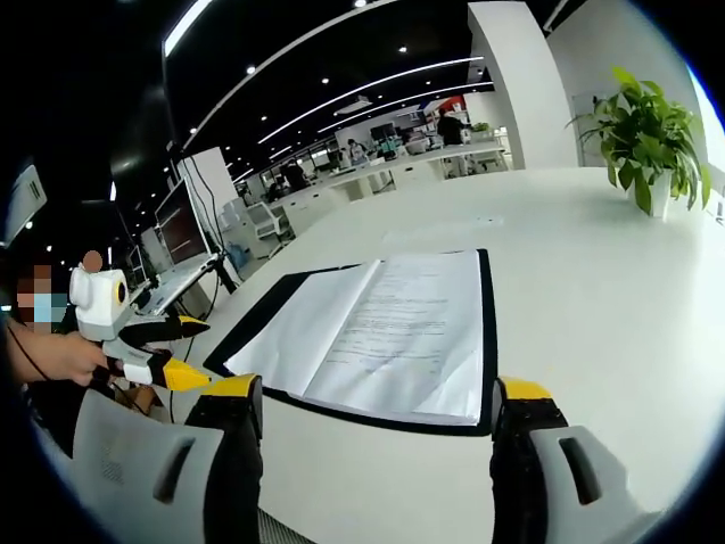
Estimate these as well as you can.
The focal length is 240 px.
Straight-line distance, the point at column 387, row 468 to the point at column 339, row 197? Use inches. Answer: Roughly 115.0 inches.
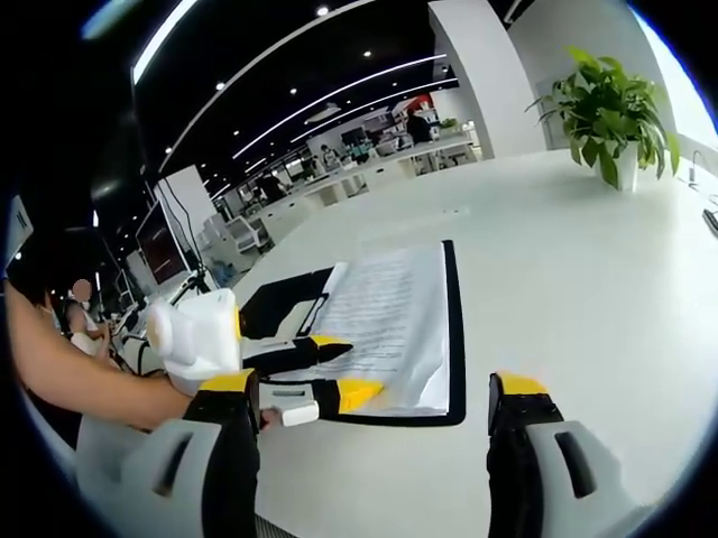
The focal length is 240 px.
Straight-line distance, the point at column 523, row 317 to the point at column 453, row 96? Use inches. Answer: Roughly 271.1 inches.
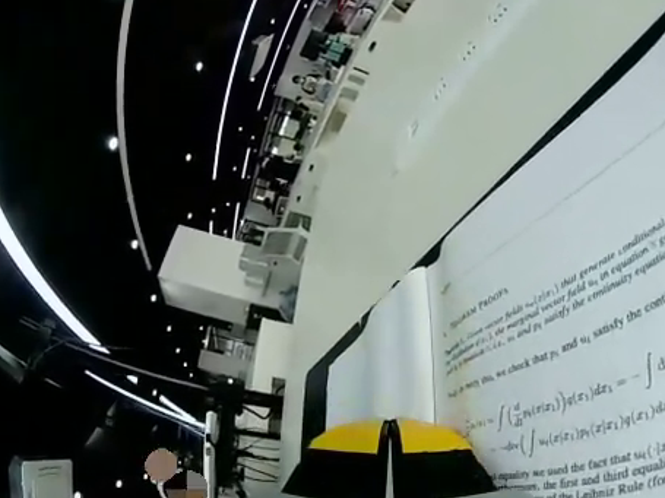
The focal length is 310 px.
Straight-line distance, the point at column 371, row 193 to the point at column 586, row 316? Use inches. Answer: Roughly 11.2 inches.
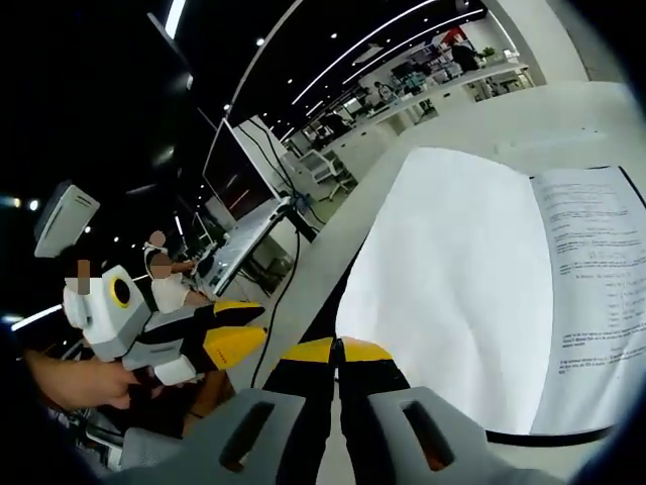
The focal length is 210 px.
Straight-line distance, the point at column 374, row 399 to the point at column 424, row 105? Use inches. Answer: Roughly 226.7 inches.
